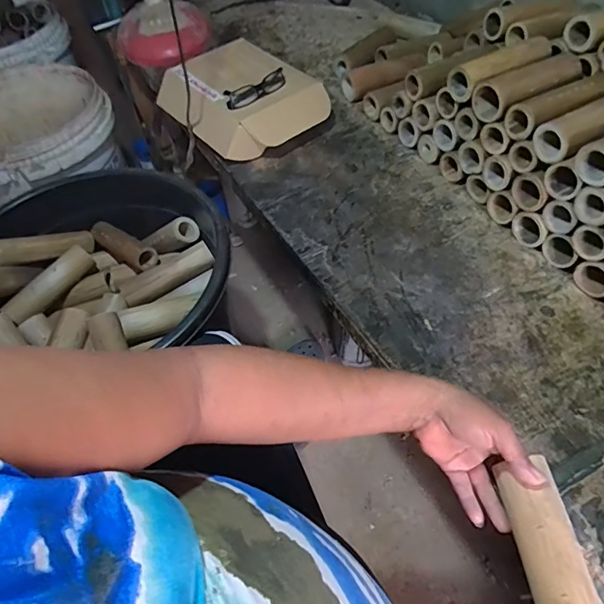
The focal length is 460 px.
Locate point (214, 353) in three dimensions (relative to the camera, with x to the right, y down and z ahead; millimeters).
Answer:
(-81, 47, 428)

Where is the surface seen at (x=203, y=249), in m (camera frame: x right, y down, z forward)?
(-0.186, -0.100, 0.876)

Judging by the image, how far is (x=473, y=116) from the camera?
740 mm

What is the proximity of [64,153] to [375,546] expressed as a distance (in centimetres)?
111.0

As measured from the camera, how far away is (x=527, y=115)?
2.184 feet

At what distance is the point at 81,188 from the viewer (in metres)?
0.89

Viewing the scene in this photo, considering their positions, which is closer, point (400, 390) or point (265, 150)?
point (400, 390)

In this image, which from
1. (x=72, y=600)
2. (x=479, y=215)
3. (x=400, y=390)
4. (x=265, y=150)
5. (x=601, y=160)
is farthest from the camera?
(x=265, y=150)

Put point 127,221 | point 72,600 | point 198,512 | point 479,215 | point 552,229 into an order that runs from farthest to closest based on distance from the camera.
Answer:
point 127,221 > point 479,215 > point 552,229 > point 198,512 > point 72,600

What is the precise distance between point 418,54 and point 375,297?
2.004 ft

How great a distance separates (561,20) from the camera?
0.79m

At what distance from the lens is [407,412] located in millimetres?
454

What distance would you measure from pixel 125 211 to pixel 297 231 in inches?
15.71

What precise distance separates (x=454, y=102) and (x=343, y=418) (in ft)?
1.91

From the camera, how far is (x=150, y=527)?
11.05 inches

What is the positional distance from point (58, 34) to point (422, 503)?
1587 mm

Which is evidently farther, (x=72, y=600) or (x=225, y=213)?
(x=225, y=213)

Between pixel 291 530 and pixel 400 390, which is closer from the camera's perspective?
pixel 291 530

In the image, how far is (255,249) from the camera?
1466 mm

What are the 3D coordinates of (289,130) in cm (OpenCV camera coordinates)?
(-2.4, -32.1, 86.9)

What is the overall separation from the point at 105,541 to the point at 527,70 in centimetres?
81.2

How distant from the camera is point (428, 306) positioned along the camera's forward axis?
0.68m

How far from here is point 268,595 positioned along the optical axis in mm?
313
